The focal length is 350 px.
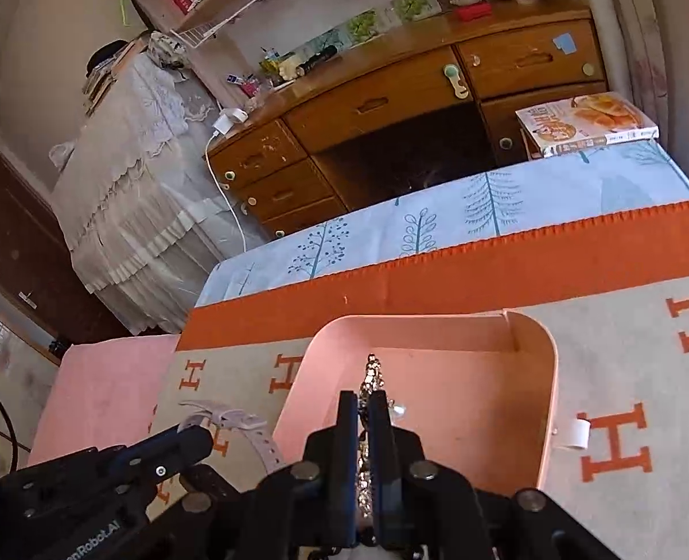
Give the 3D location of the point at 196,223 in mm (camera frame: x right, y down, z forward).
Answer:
(-537, -212, 1187)

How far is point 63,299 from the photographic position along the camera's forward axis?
8.016ft

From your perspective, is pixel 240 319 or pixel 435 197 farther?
pixel 240 319

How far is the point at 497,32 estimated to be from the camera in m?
0.575

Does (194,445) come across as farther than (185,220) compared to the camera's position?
No

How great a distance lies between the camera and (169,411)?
395 millimetres

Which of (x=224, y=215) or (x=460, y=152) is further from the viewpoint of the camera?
(x=224, y=215)

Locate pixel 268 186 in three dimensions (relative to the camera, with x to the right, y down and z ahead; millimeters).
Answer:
(-253, -313, 1120)

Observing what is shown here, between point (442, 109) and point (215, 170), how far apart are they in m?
0.743

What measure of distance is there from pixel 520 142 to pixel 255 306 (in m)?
0.762

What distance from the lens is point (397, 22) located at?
3.395ft

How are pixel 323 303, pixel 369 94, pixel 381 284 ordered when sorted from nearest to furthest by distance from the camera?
pixel 381 284 < pixel 323 303 < pixel 369 94

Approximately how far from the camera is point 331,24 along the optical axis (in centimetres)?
108.8

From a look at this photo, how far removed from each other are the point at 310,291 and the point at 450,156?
860 millimetres

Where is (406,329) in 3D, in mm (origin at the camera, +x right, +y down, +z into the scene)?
(44, 35, 246)

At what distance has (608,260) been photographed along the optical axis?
0.217 metres

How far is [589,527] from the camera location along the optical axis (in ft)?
0.400

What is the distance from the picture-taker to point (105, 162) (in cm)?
124.6

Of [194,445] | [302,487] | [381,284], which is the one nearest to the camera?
[302,487]

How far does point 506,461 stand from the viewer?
175mm

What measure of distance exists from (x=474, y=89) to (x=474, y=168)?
411mm

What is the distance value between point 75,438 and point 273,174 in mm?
1119

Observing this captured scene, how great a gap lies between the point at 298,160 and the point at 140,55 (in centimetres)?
78.9
